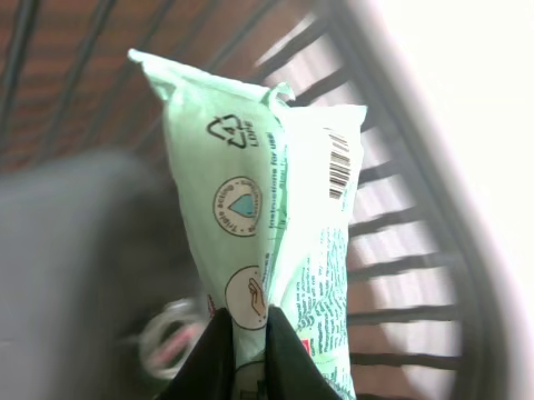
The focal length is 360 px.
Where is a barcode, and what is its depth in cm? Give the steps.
Pixel: (340, 160)
Endpoints: (337, 134), (340, 196)
Size in the image = sqrt((340 - 337)**2 + (196 - 134)**2) = 62 px
Real size ~ 2.3 cm
Depth = focal length * real size / size in the image = 360 * 2.3 / 62 = 13.4 cm
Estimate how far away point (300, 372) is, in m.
0.061
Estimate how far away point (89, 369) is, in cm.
27.4
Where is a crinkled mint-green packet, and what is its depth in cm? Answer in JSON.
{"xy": [266, 156], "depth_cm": 10.6}
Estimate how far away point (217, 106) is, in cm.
11.0
